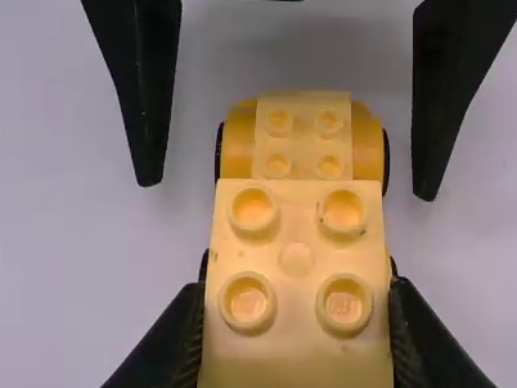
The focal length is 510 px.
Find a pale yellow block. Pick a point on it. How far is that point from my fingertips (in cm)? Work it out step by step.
Where the fingertips would meet: pixel (294, 310), depth ≈ 9.5 cm
Pale yellow block: pixel (296, 324), depth ≈ 8.4 cm
Ahead = object depth - fingertip depth = 8.4 - 9.5 = -1.1 cm
Right of the fingertips ≈ 0.0 cm
Down from the fingertips ≈ -0.2 cm
Distance = √(ahead² + right² + down²) = √((-1.1)² + 0.0² + (-0.2)²) = 1.1 cm
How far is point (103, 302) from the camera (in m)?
0.176
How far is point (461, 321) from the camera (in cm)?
17.5
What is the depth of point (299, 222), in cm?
9.3
